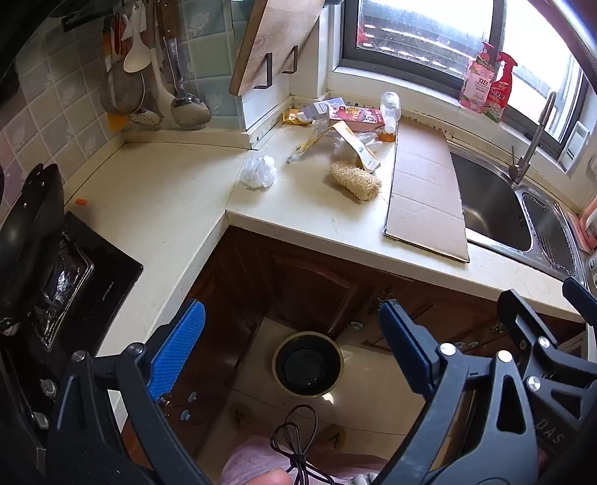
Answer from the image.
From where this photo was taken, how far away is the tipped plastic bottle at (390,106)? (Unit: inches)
21.2 inches
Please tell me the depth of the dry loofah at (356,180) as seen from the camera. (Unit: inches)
17.0 inches
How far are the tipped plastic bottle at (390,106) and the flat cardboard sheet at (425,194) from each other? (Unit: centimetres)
28.5 centimetres
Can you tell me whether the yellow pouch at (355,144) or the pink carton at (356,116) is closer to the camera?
The yellow pouch
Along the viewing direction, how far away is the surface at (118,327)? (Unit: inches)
11.2 inches
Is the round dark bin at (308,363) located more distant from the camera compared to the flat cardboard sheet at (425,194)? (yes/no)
Yes
